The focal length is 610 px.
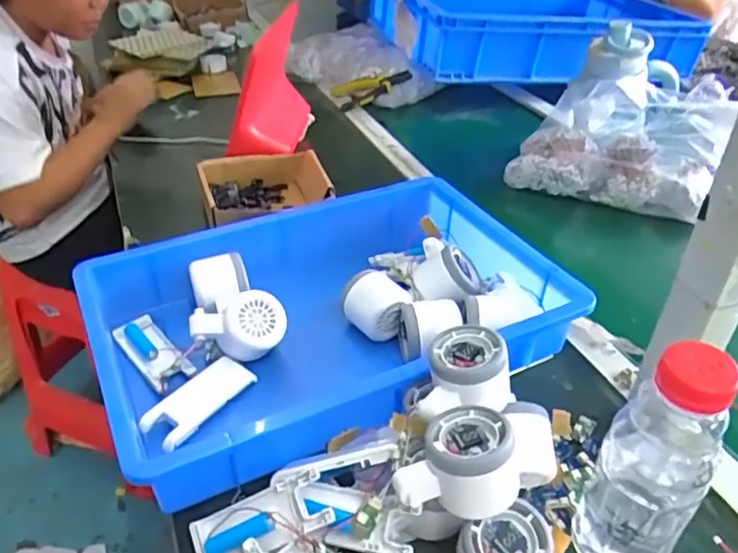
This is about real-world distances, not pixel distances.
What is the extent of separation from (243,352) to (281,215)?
0.568ft

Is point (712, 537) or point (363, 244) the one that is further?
point (363, 244)

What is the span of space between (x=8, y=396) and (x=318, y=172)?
3.404 feet

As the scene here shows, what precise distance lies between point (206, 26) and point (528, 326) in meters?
1.27

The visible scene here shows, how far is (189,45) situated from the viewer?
4.027ft

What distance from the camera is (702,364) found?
1.100 ft

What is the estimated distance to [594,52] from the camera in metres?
0.90

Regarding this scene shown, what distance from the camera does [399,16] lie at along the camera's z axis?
120.9cm

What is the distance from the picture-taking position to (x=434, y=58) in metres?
1.09

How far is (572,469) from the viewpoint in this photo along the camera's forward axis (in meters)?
0.50

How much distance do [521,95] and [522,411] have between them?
83.4 cm

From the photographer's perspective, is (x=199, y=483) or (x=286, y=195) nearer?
(x=199, y=483)

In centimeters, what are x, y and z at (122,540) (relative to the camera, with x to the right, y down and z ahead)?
(-50.1, 53.5, 123.2)

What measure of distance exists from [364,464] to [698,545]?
256 millimetres

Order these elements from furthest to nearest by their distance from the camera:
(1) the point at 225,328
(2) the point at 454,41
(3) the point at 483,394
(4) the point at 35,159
(2) the point at 454,41, (4) the point at 35,159, (1) the point at 225,328, (3) the point at 483,394

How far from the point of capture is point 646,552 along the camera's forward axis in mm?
403

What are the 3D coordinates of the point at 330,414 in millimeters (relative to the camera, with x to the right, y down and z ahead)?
(-29, 107, 468)

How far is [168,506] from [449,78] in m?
0.89

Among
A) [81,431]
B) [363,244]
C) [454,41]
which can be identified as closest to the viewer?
[363,244]

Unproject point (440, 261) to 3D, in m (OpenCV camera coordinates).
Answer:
(0.075, -0.015, 0.641)

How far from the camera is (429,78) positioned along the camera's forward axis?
3.715 ft

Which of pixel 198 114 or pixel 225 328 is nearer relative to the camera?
pixel 225 328

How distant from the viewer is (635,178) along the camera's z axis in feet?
2.71
